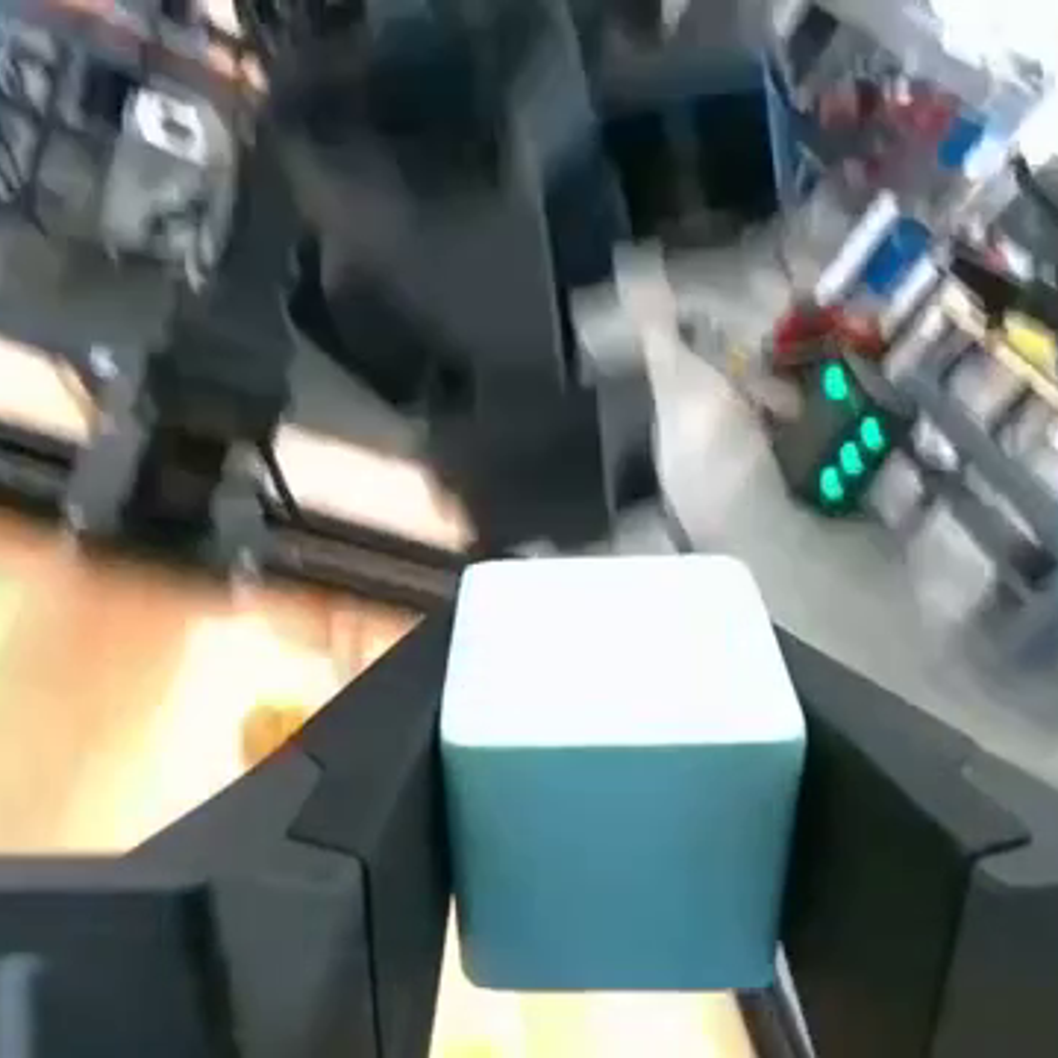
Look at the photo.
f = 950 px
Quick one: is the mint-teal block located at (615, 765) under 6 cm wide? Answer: yes
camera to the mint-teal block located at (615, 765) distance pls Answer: 7.9 cm
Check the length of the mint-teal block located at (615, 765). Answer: 4.2 cm
